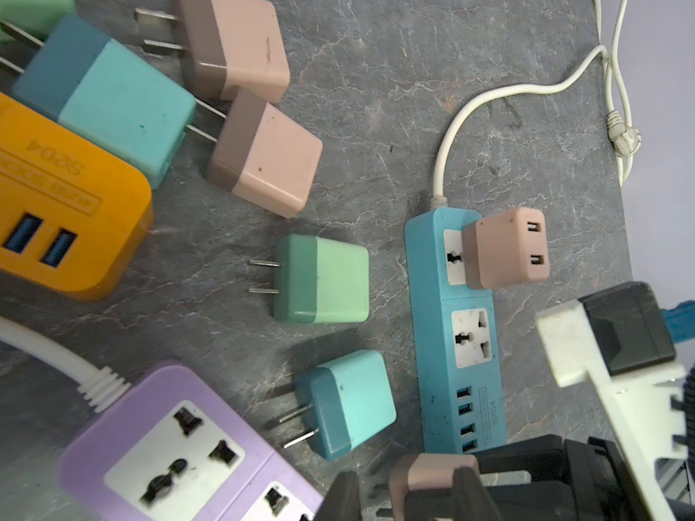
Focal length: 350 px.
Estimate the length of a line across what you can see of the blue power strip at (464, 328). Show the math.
Real size ~ 5.7 cm
Edges: (414, 334), (495, 326)
Apparent size = sqrt((495 - 414)**2 + (334 - 326)**2) = 81 px
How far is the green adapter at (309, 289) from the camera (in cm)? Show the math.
Real size ~ 4.0 cm
Edges: (309, 236), (309, 322)
Apparent size = 322 - 236 = 86 px
Depth = focal length * real size / apparent size = 350 * 4.0 / 86 = 16.3 cm
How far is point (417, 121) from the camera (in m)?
0.26
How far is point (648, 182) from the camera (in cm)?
47.3
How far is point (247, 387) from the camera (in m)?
0.17
